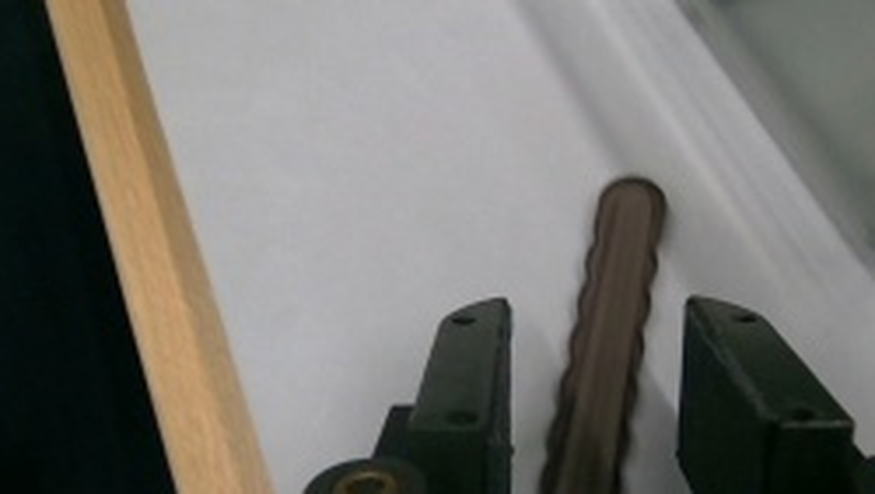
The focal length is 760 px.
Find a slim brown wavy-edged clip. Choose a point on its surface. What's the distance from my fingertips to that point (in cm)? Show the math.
Where the fingertips would meet: pixel (594, 352), depth ≈ 11.2 cm
Slim brown wavy-edged clip: pixel (589, 415), depth ≈ 10.8 cm
Ahead = object depth - fingertip depth = 10.8 - 11.2 = -0.4 cm
Right of the fingertips ≈ -0.1 cm
Down from the fingertips ≈ 0.9 cm
Straight-line distance = √(ahead² + right² + down²) = √((-0.4)² + (-0.1)² + 0.9²) = 1.0 cm
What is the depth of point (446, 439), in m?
0.07
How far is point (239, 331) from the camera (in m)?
0.12
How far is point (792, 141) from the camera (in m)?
0.12
